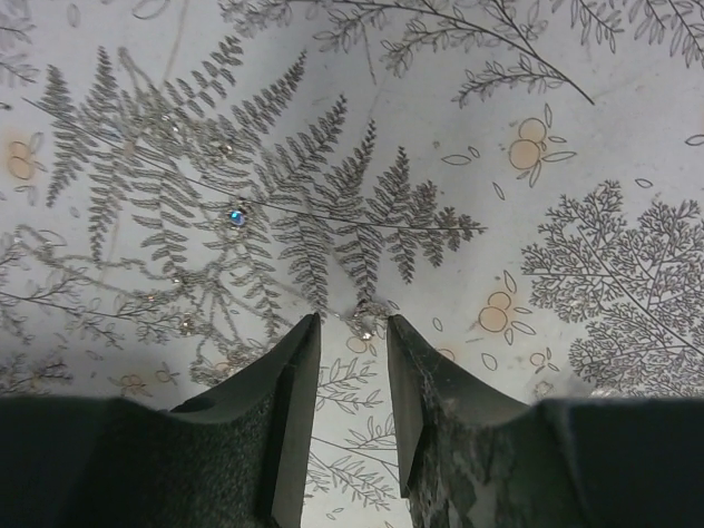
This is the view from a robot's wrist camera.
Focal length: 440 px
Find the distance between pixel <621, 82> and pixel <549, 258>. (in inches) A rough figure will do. Somewhere around 2 in.
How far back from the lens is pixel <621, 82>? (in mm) Its depth is about 133 mm.
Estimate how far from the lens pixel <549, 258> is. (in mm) It's 152 mm away.
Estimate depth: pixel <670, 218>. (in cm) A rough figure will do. It's roughly 14 cm from the lens.
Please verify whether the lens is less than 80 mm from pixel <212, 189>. No.
